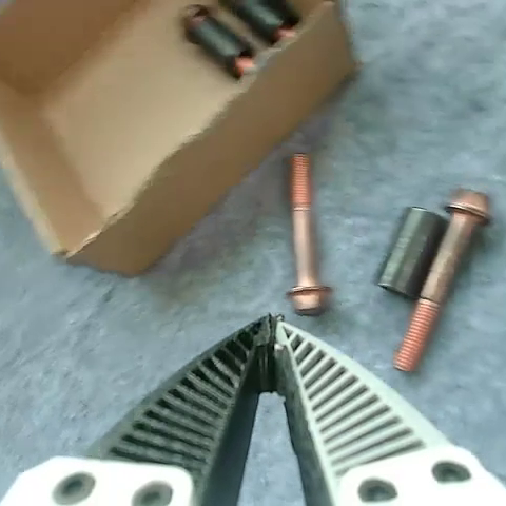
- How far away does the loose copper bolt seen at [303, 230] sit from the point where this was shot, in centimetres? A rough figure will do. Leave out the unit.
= 20
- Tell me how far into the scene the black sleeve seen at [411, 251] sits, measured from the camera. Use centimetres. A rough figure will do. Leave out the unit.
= 18
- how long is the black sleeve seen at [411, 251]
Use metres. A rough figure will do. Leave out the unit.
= 0.03
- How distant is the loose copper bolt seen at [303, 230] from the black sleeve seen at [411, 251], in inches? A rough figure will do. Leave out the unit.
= 2
